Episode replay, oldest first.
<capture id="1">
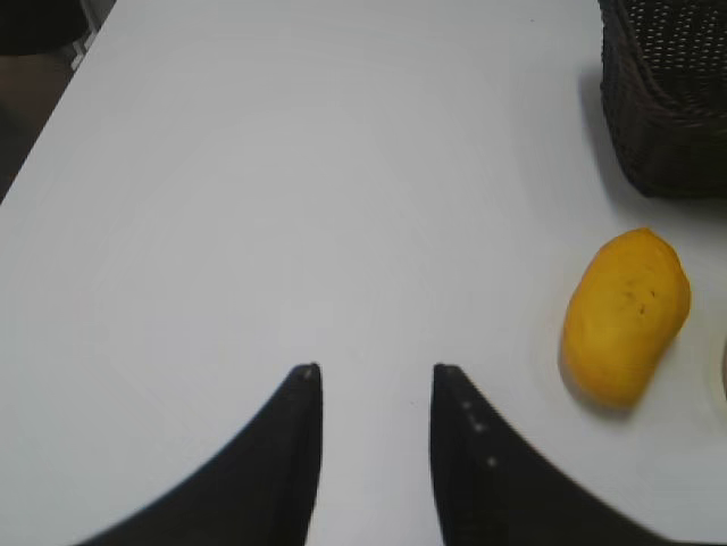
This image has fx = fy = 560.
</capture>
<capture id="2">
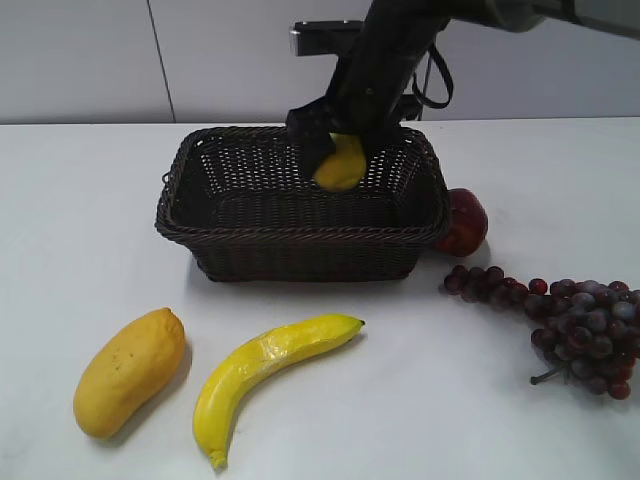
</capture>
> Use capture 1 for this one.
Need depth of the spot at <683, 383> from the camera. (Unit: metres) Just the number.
0.343
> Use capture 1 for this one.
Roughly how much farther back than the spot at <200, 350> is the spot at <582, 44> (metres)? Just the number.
0.202
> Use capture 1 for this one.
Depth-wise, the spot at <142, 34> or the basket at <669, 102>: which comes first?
basket at <669, 102>
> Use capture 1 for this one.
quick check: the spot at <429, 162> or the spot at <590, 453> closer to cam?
spot at <590, 453>
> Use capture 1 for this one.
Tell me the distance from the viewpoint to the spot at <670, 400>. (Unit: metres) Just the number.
0.336
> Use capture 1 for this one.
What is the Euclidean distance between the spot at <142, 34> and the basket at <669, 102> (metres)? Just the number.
0.506
